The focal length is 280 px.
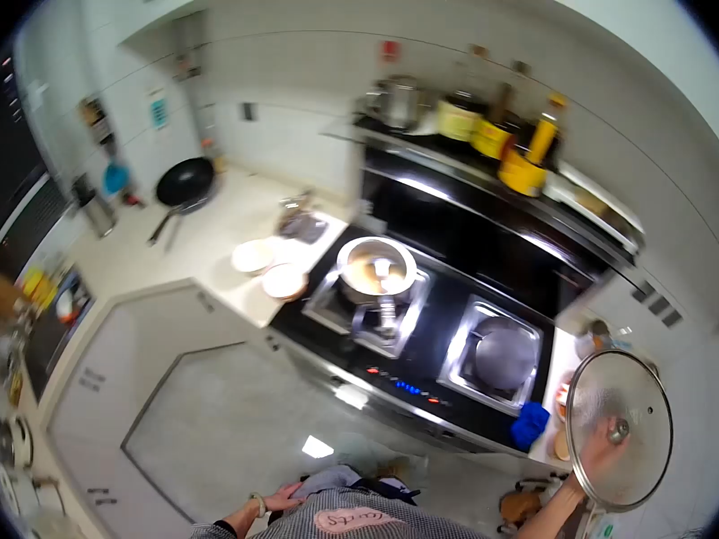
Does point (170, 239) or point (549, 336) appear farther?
point (170, 239)

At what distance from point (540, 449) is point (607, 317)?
0.70 metres

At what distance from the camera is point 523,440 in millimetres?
591

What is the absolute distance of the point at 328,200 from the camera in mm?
971

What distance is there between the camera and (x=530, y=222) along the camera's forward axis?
2.335 feet

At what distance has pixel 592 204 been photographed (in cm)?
48.4

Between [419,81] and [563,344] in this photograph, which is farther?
[563,344]

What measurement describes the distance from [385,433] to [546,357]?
2.900 ft

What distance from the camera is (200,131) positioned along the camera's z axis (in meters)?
1.04

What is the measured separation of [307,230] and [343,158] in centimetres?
30.6

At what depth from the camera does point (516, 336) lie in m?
0.79

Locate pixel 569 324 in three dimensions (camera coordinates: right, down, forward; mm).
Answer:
(794, 196, 811)

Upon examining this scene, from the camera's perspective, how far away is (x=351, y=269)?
2.511 ft

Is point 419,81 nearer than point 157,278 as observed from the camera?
Yes

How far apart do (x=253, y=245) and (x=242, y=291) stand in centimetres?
18.2

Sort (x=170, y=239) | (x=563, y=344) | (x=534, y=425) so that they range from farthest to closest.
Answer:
1. (x=170, y=239)
2. (x=563, y=344)
3. (x=534, y=425)

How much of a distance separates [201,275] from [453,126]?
0.89 m

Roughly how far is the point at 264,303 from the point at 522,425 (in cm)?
86.7

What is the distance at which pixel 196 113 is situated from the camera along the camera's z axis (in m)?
0.99

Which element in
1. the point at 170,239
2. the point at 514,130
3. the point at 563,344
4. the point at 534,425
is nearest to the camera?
the point at 514,130

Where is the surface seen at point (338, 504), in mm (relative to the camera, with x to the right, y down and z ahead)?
(-31, 345, 296)

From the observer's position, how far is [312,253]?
2.979ft

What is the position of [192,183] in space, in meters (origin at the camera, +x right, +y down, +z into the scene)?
(-0.768, -0.409, 1.066)
